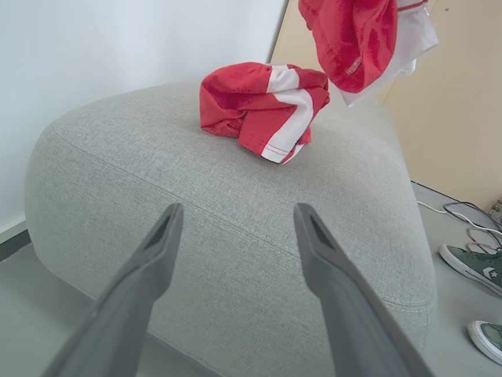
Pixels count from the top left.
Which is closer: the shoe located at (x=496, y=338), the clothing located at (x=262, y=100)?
The clothing
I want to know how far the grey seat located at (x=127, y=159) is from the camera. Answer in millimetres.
319 mm
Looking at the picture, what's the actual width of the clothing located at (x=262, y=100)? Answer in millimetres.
132 mm
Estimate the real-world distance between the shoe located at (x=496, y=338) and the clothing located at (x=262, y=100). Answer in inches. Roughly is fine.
32 in
